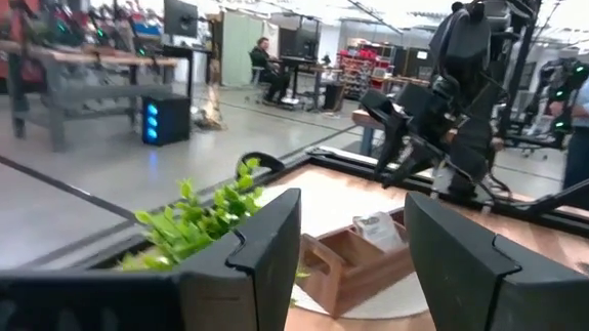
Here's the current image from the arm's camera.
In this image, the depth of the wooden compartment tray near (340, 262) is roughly 34.5 cm.
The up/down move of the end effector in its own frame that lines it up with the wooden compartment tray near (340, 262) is 17.3 cm down.
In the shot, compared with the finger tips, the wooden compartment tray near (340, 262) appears lower.
